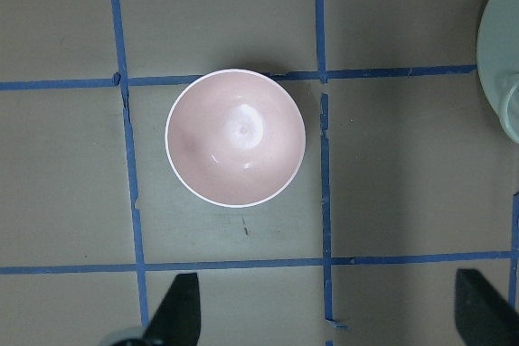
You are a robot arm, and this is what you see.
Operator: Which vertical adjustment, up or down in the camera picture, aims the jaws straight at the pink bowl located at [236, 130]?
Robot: up
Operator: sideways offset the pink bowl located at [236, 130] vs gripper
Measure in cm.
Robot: left: 7.9
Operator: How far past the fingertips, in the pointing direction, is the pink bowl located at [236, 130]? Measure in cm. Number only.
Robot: 34.7
